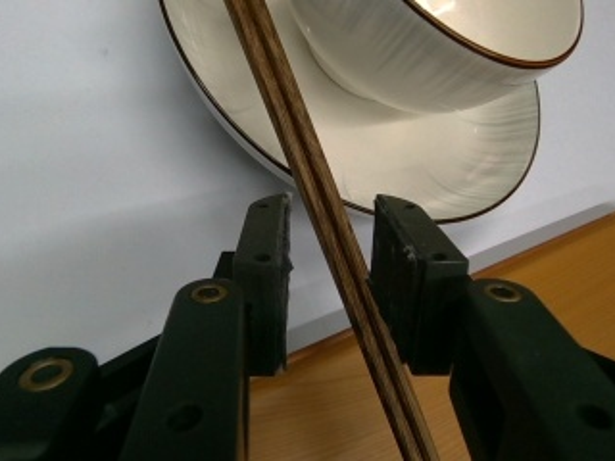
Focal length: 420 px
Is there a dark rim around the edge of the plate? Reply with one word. Yes
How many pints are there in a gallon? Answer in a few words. Eight pints
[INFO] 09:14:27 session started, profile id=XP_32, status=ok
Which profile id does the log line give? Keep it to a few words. XP_32
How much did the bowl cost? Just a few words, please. I can't tell its price from a photo.
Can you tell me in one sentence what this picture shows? A dark gripper's two jaws are on either side of a pair of brown wooden chopsticks, with a white bowl and plate behind them on a white surface beside a wooden one.
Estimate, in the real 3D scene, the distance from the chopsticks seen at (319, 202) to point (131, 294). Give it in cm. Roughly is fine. 6
